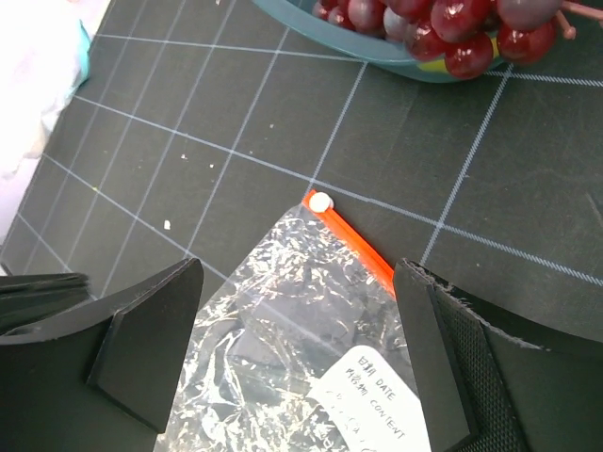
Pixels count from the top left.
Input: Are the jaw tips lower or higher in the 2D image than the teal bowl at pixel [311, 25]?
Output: lower
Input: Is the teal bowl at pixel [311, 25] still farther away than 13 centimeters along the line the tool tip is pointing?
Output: yes
